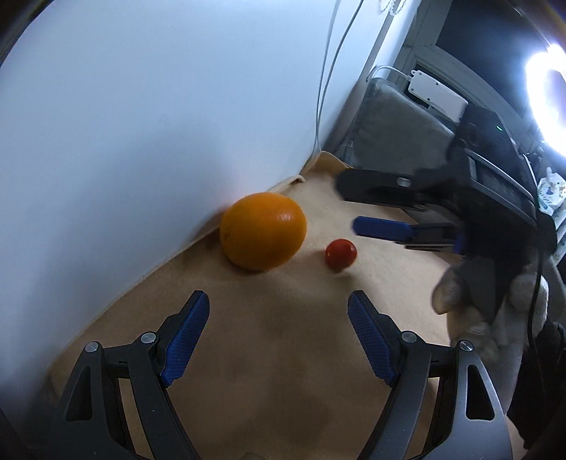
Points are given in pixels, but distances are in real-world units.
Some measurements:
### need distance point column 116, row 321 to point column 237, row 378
8.8 cm.

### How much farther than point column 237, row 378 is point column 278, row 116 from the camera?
5.0 cm.

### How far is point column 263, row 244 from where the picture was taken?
15.8 cm.

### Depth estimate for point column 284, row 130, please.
19.0 cm.

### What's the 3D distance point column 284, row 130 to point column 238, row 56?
10.9 cm.

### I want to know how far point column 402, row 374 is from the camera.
5.2 cm.

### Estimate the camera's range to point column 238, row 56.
8.4 cm.

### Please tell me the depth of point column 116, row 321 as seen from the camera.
10.5 cm.

